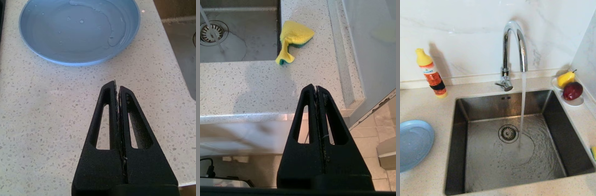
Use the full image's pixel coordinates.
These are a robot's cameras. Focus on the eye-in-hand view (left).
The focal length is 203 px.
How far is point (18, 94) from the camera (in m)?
0.312
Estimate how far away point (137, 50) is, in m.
0.344
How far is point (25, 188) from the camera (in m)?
0.250
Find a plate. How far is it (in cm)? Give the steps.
Pixel: (79, 24)
Opposite edges: (19, 25), (139, 25)
Size in the image = 139 - 19 = 120 px
True size ≈ 20.2 cm
Depth = focal length × true size / size in the image = 203 × 20.2 / 120 = 34.2 cm
